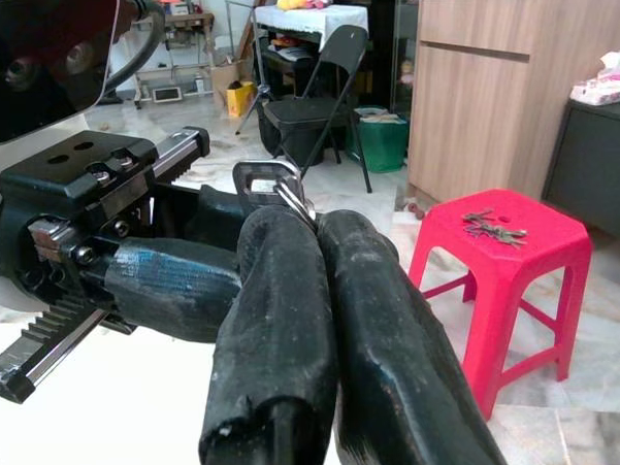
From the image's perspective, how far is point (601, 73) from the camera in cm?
120.9

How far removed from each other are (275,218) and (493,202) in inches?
40.10

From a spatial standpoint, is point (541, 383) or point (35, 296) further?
point (541, 383)

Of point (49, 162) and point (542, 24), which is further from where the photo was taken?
point (542, 24)

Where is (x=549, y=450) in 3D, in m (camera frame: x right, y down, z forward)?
(0.536, 0.488, 0.938)

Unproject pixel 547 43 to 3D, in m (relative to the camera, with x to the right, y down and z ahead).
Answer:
(0.658, -0.523, 1.132)

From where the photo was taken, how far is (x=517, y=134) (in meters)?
1.260

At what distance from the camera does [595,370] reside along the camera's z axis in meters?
1.082

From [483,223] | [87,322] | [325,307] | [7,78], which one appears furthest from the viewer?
[483,223]

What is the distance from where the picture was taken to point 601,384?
105.3 cm

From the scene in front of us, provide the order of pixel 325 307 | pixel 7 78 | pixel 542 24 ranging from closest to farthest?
pixel 325 307 < pixel 7 78 < pixel 542 24

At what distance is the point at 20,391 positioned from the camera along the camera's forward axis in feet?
0.362

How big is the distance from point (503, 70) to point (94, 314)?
4.573 feet

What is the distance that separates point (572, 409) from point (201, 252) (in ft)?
3.883

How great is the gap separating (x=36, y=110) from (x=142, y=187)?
38 millimetres

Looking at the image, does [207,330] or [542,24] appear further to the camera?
[542,24]

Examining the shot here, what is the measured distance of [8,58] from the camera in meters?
0.106

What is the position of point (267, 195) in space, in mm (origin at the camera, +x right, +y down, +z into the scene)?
(-12, -11, 117)

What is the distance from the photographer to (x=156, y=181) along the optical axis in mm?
149

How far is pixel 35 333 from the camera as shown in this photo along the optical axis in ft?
0.393

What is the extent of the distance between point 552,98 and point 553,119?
0.226 feet

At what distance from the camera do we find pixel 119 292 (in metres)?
0.117

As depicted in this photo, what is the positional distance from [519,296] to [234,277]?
88.7 centimetres
